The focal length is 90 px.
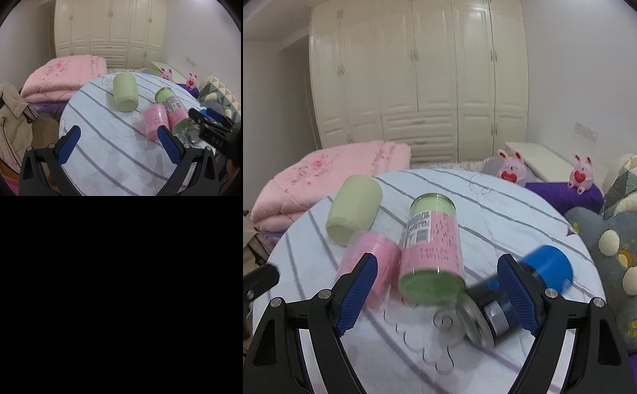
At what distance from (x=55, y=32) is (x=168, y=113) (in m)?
2.244

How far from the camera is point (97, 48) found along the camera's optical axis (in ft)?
5.341

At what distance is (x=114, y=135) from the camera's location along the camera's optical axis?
19.9cm

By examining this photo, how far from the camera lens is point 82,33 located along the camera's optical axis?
136.7cm

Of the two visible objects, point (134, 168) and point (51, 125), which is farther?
point (51, 125)

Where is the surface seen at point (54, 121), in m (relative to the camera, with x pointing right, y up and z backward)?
(-0.429, -0.149, -0.498)

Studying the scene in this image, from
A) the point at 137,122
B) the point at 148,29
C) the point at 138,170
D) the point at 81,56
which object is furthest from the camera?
the point at 148,29

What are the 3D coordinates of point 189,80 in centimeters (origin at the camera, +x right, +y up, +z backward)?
(70.2, 19.0, -69.9)

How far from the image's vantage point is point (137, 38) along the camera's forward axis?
1.576 metres

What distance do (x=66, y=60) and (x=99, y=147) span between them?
49.27 inches

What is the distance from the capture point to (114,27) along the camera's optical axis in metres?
1.391

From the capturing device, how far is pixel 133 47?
1.706 meters

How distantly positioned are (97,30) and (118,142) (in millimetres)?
1898

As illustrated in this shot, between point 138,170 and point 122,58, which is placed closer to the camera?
point 138,170

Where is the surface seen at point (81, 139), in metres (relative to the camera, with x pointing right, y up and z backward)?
(-0.081, -0.088, -0.182)

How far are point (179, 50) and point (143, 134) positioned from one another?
1.713 m

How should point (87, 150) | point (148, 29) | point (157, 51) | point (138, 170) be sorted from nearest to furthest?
point (138, 170)
point (87, 150)
point (148, 29)
point (157, 51)

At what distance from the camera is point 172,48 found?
4.498ft

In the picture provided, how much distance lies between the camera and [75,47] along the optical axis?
1.533m

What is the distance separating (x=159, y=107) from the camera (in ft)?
0.648

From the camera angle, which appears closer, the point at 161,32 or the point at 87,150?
the point at 87,150

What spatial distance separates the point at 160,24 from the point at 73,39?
1836 millimetres

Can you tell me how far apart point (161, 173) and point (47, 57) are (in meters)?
3.593
